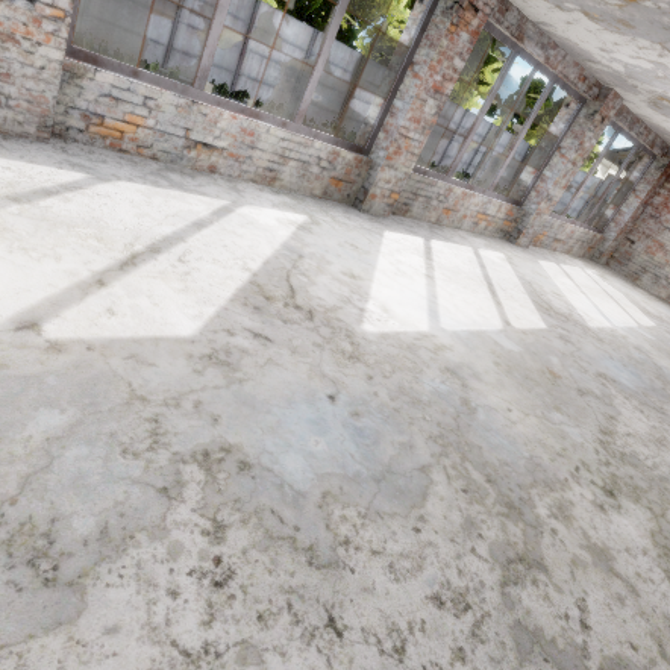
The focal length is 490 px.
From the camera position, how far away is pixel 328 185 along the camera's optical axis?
6380 millimetres

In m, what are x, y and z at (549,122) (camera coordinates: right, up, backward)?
(17.07, 17.09, -37.53)

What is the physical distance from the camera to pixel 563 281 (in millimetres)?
8711

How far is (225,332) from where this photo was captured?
2.86 m

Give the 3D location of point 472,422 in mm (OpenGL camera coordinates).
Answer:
(890, -549, -3225)

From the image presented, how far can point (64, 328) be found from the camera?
2.32m

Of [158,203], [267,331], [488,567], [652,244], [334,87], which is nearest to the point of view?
[488,567]

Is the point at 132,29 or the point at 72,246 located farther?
the point at 132,29

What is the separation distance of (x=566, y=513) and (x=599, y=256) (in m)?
11.9

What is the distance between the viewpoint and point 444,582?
207cm

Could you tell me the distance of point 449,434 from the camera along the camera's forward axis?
2.99 meters

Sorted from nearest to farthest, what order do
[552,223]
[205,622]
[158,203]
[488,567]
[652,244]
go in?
[205,622], [488,567], [158,203], [552,223], [652,244]

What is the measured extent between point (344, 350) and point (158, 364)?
4.25ft

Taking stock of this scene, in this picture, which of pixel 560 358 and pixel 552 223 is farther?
pixel 552 223

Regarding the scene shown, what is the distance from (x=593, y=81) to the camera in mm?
8207

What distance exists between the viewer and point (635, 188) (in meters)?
12.1

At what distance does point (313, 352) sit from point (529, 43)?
21.2 ft

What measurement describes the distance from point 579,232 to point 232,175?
30.9ft

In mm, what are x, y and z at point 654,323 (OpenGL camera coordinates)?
(5797, 251, -8908)

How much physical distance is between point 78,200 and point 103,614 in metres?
2.94

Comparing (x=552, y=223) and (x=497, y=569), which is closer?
(x=497, y=569)

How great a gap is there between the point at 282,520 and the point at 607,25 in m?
6.41

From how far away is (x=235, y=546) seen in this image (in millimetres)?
1797
